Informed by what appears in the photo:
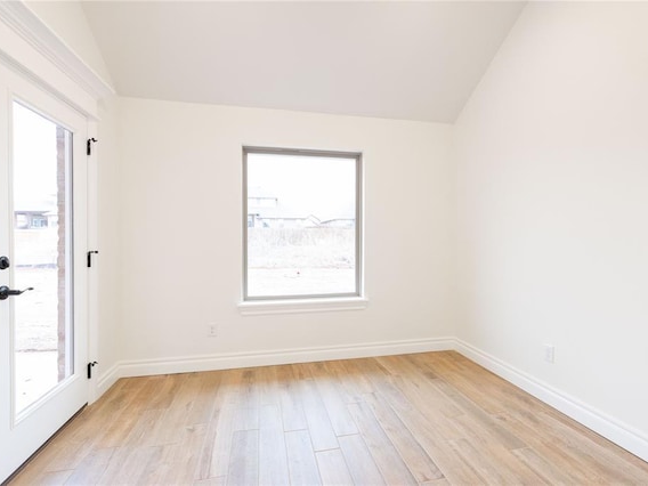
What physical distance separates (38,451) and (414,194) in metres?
3.37

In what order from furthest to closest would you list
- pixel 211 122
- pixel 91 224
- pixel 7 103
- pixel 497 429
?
pixel 211 122 → pixel 91 224 → pixel 497 429 → pixel 7 103

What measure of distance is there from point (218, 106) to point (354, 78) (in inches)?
48.6

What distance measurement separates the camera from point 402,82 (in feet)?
9.44

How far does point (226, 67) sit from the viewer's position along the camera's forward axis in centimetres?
262

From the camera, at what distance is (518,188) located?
8.35ft

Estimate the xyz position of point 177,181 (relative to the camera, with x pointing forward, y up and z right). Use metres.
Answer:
(2.81, 0.53, -1.28)

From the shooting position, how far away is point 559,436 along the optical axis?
1893mm

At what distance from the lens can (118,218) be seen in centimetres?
272

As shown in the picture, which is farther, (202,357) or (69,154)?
(202,357)

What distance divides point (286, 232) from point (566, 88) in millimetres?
2481

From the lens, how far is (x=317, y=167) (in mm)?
3258

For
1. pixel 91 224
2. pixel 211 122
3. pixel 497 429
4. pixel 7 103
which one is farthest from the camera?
pixel 211 122

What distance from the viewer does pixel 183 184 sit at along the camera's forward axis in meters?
2.82

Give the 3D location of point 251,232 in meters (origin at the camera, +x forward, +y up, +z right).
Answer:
(3.13, 0.11, -0.71)

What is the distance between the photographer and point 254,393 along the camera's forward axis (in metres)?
2.45

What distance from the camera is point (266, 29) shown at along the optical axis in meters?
2.41

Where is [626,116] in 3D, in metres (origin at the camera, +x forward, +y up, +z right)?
(1.80, 0.72, 1.74)

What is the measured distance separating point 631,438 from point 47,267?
3509 mm

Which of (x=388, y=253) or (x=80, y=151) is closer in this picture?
(x=80, y=151)

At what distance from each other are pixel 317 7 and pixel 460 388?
10.1ft

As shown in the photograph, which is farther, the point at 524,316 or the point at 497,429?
the point at 524,316

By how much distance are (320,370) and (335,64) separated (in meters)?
2.66
